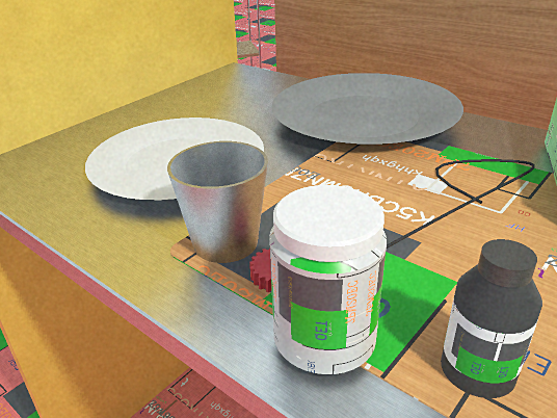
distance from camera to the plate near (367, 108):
0.76 metres
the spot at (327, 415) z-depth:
0.34 metres
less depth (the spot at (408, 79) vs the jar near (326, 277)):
The jar near (326, 277)
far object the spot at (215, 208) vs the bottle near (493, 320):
The spot at (215, 208)
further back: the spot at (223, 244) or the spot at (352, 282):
The spot at (223, 244)
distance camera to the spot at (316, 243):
0.31 metres
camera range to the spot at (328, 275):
0.31 metres
